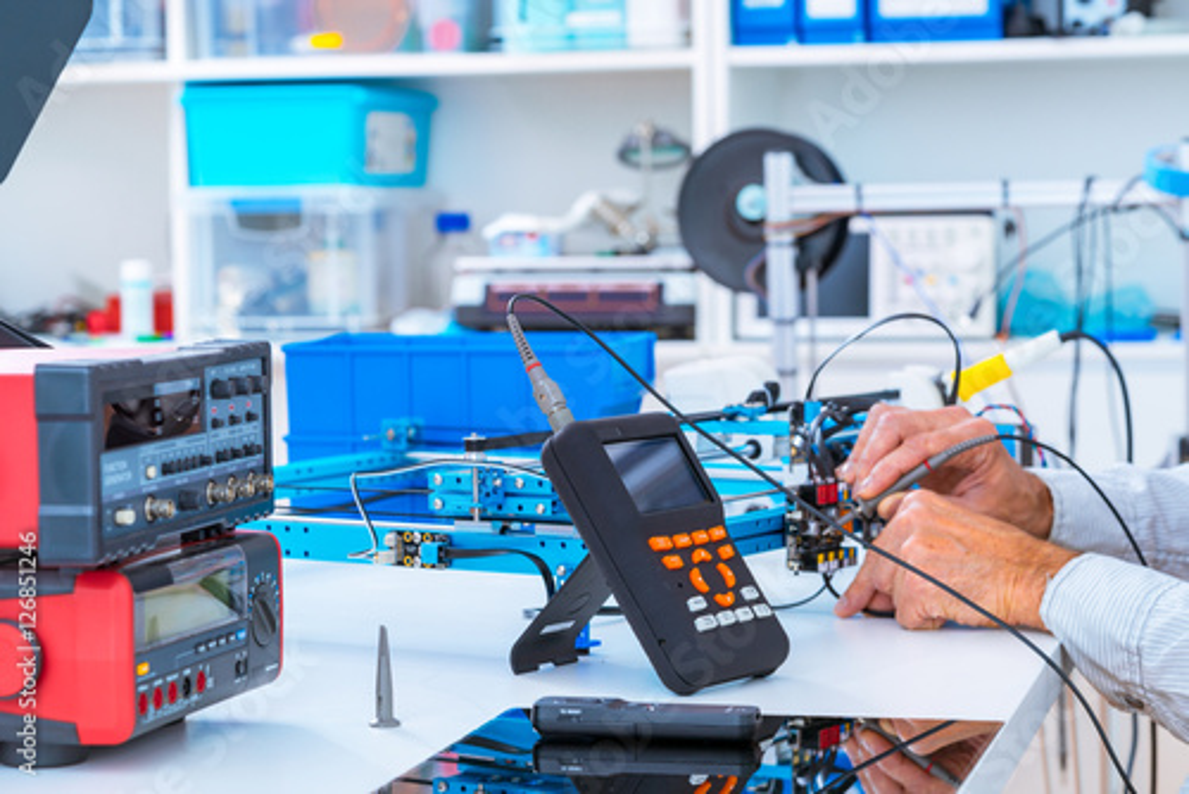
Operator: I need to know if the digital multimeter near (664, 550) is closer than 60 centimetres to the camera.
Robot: Nope.
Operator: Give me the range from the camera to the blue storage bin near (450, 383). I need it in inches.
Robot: Roughly 76.2 inches from the viewpoint.
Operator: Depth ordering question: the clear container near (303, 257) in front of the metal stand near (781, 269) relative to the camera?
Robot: Nope.
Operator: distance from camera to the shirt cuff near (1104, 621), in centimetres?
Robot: 148.6 centimetres.
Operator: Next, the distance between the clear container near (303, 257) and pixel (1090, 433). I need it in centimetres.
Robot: Close to 97.0 centimetres.
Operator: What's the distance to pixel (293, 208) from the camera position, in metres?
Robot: 2.965 metres, roughly.
